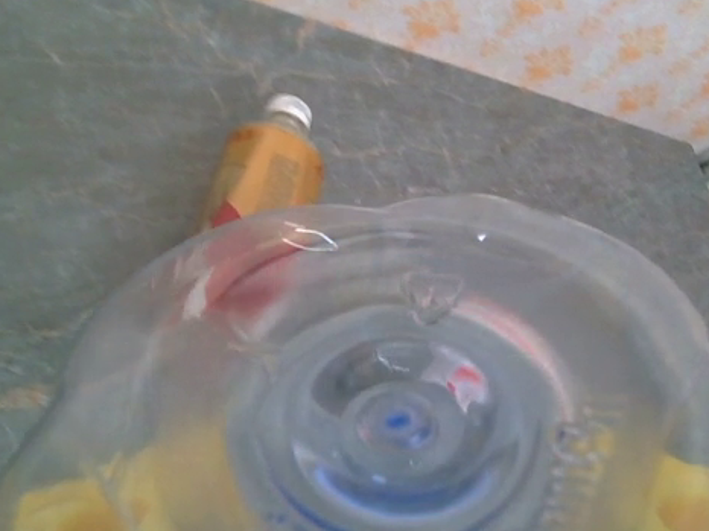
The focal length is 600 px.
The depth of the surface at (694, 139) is 74.1 cm.
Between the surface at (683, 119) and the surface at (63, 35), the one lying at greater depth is the surface at (683, 119).
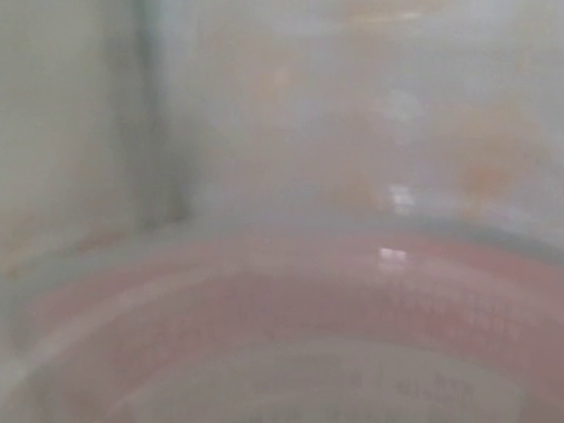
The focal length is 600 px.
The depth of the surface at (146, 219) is 45.0 cm.
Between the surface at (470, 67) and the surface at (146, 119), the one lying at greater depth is the surface at (146, 119).
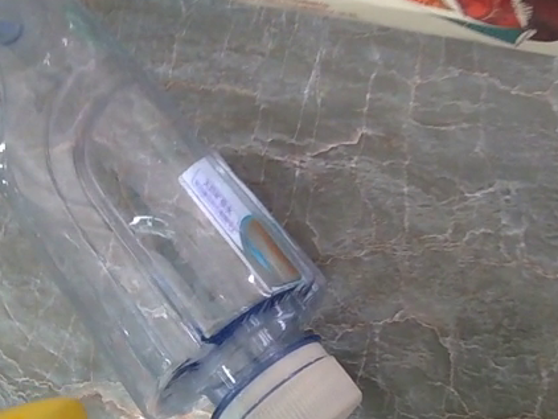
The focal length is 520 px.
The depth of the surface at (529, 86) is 15.0 cm.
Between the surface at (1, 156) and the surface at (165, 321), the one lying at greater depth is the surface at (1, 156).
